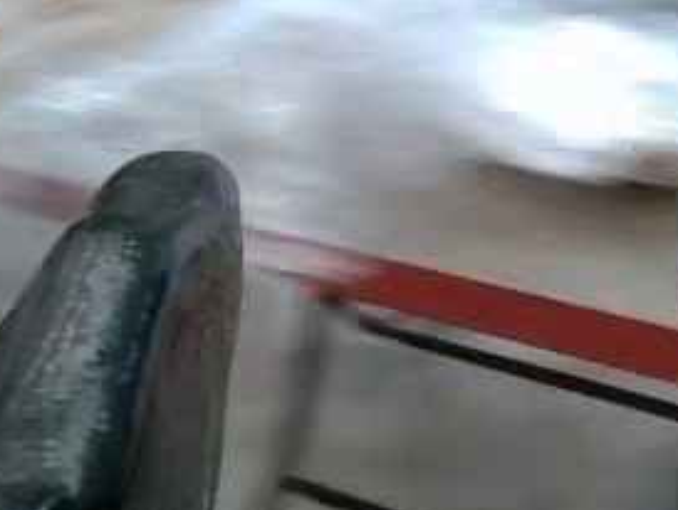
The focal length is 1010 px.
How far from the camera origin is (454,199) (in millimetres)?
264

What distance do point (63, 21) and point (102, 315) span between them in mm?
425

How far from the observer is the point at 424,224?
0.853 feet

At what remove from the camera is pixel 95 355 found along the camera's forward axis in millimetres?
61

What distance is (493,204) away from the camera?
26.1 cm

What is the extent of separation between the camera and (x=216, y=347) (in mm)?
82

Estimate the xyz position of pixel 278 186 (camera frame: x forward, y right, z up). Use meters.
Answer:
(0.277, -0.017, 0.019)

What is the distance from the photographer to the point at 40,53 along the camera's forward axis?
431mm

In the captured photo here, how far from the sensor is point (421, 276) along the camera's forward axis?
25.2 centimetres

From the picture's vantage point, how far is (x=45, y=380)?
6.0 cm

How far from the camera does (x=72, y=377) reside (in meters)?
0.060

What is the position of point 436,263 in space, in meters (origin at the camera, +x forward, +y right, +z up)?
(0.252, 0.024, -0.002)

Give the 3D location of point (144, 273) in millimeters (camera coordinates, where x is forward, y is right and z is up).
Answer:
(68, -13, -1)
